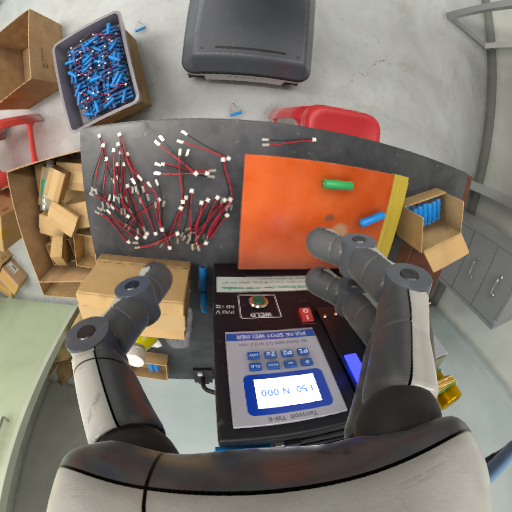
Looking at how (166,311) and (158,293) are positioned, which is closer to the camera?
(158,293)

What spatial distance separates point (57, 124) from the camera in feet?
2.611

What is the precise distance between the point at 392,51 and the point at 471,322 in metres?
1.896

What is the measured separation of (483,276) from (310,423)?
1.394 m

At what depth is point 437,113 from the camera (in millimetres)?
1013

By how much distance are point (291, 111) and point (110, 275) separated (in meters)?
0.735

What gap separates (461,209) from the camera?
0.366m

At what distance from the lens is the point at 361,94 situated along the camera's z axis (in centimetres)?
95.3

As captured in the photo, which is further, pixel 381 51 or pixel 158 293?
pixel 381 51

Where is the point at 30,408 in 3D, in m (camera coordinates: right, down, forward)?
(-1.045, 0.707, 0.624)

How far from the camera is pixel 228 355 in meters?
0.250

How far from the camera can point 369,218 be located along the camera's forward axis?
0.377m

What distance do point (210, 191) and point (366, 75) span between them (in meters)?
1.142

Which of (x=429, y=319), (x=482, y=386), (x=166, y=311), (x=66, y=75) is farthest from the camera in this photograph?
(x=482, y=386)

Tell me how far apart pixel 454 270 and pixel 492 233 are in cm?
33.7

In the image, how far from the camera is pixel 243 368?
0.236 meters

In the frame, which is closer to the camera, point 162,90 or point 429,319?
point 429,319

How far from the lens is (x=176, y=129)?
32.0 cm

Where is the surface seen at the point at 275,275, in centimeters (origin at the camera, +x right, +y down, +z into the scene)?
(3.3, 3.3, 40.7)

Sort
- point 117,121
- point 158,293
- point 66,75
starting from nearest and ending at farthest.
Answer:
point 158,293, point 66,75, point 117,121

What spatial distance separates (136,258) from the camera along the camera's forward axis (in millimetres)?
402

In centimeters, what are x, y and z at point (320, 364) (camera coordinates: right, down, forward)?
(7.1, 11.9, 24.5)

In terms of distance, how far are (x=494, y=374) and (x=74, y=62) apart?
2810 millimetres
